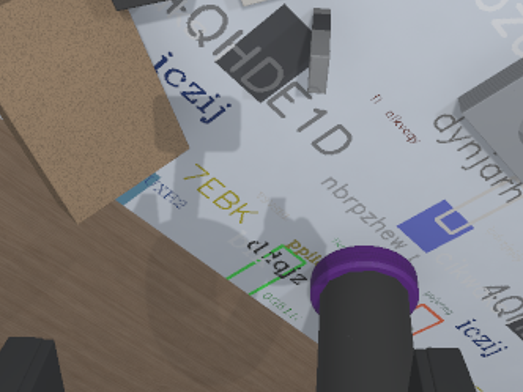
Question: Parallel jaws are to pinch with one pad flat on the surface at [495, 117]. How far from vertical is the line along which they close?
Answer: roughly 0 deg

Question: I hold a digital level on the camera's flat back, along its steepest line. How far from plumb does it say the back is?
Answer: roughly 47 deg

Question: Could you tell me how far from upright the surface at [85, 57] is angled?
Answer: roughly 47 deg

